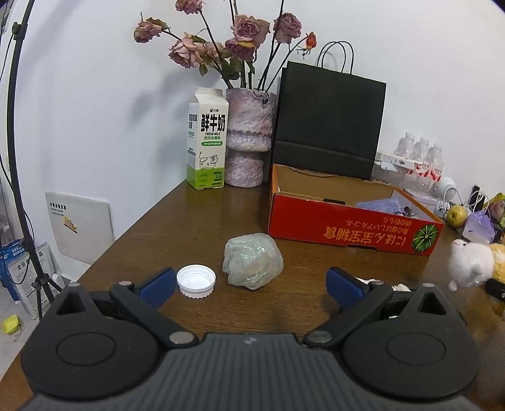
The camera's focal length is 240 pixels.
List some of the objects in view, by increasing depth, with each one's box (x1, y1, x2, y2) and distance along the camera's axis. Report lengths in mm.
- crumpled plastic bag: [223, 233, 283, 290], 224 mm
- white plastic cap: [177, 265, 216, 298], 227 mm
- red cardboard box: [268, 164, 444, 255], 331 mm
- dried pink rose: [230, 15, 270, 49], 347 mm
- dried pink rose: [169, 33, 203, 68], 357 mm
- dried pink rose: [273, 13, 302, 44], 359 mm
- dried pink rose: [134, 21, 162, 43], 369 mm
- dried pink rose: [225, 38, 255, 61], 391 mm
- milk carton: [187, 88, 229, 189], 464 mm
- white plastic cap: [195, 87, 223, 97], 492 mm
- pink marbled vase: [225, 88, 276, 187], 494 mm
- black paper bag: [272, 62, 386, 179], 499 mm
- clear plastic bottle: [394, 132, 415, 159], 576 mm

